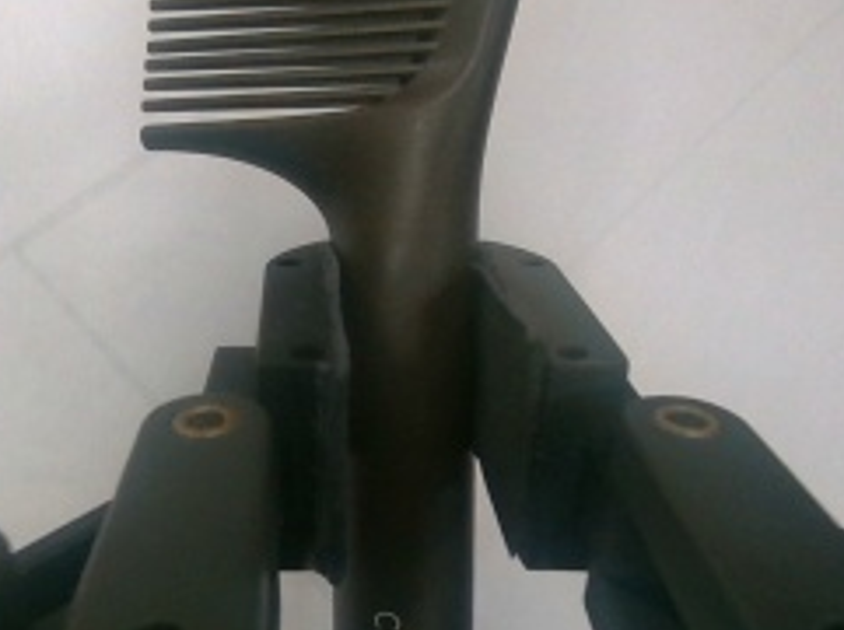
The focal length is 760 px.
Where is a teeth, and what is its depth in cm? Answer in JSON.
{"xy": [285, 36], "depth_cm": 9.2}
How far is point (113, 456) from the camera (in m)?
0.166
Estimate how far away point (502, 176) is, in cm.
20.2
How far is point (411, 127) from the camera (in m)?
0.091
